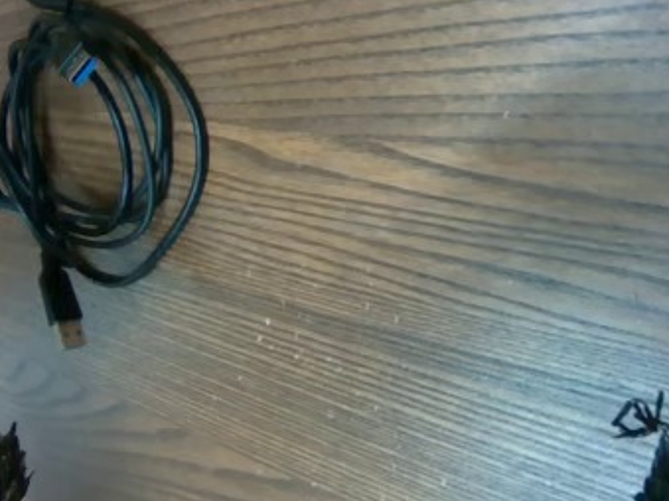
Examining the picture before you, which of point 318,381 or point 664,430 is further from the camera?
point 318,381

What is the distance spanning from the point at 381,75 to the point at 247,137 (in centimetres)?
6.7

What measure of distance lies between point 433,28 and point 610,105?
2.38 inches

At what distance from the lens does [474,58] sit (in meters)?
0.200

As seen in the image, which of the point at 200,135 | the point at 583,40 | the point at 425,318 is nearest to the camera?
the point at 583,40

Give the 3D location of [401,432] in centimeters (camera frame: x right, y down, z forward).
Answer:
(2.7, 7.4, 26.0)

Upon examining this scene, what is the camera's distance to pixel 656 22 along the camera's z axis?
170mm

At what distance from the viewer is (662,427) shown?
202mm

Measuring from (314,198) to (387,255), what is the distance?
37 mm

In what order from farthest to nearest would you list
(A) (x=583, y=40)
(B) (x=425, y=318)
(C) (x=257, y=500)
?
(C) (x=257, y=500) → (B) (x=425, y=318) → (A) (x=583, y=40)

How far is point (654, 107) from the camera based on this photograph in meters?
0.176

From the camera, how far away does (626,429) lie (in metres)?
0.208

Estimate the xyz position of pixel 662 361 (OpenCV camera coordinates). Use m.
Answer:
(0.101, 0.034, 0.196)

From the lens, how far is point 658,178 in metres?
0.181

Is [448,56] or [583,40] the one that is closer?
[583,40]

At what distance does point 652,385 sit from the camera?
7.85 inches

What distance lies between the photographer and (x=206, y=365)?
31.5cm

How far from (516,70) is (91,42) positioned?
18.5cm

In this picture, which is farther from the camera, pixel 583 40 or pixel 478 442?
pixel 478 442

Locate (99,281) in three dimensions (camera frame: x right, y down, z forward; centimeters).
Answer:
(-12.1, 1.6, 33.2)

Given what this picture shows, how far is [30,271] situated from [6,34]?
0.134m

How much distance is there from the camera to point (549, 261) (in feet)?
0.675

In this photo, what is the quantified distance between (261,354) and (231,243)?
52 mm
